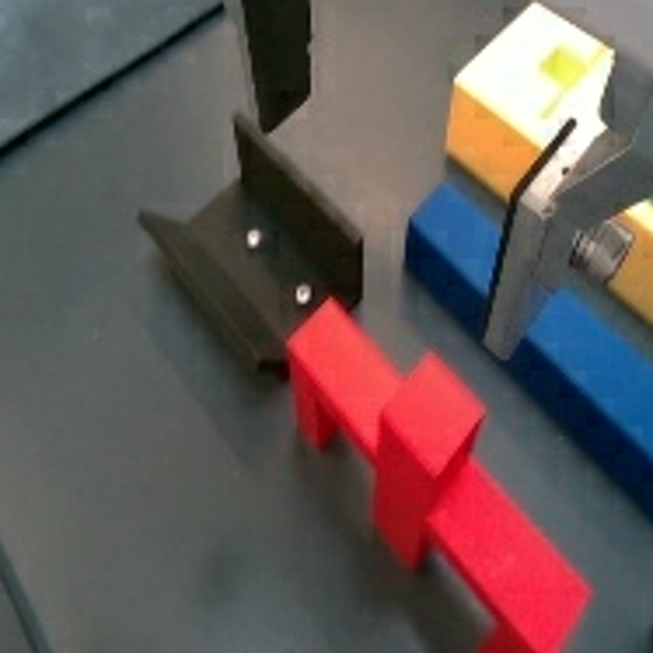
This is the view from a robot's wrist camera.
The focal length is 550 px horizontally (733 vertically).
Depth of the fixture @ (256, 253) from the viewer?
374 millimetres

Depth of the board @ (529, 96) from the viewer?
363 millimetres

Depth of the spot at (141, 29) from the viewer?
476 millimetres

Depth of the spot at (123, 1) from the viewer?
486 millimetres

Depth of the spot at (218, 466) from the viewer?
317 millimetres

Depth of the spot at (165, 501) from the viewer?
309 millimetres

